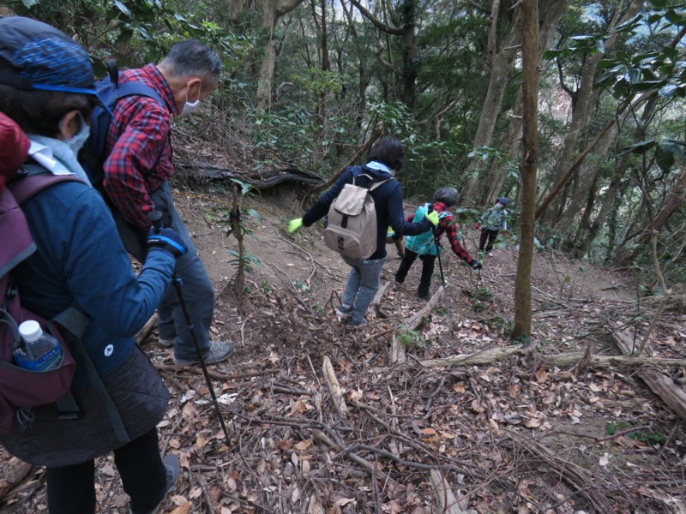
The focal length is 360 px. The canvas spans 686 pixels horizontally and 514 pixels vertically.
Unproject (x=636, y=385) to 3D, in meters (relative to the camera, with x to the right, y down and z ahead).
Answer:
(2.50, 1.10, 3.04)

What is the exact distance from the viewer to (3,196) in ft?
3.08

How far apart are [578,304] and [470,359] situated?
3783 millimetres

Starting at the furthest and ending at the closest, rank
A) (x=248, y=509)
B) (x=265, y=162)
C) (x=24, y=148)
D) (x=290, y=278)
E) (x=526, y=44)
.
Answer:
(x=265, y=162), (x=290, y=278), (x=526, y=44), (x=248, y=509), (x=24, y=148)

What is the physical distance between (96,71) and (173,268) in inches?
79.8

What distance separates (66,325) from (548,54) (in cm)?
301

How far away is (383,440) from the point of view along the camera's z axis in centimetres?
241

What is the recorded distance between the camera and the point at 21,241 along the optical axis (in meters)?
0.97

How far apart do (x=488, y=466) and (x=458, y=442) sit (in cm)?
24

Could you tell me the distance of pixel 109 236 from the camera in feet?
3.72

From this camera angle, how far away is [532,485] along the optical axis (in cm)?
218

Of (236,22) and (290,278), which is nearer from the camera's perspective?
(290,278)

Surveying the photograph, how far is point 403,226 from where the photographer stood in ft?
10.7

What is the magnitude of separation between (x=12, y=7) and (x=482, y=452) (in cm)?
513

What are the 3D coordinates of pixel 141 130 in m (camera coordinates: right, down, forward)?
(-1.05, -0.66, 1.86)

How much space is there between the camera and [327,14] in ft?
66.7

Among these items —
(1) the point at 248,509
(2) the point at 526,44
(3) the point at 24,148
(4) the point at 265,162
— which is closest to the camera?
(3) the point at 24,148

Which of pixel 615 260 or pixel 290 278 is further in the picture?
pixel 615 260

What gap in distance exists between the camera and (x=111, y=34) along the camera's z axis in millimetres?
5922

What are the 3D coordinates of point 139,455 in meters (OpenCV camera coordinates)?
(-0.94, 0.91, 1.64)

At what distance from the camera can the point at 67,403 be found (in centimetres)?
128

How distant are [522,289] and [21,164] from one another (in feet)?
12.1

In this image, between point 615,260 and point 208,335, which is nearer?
point 208,335
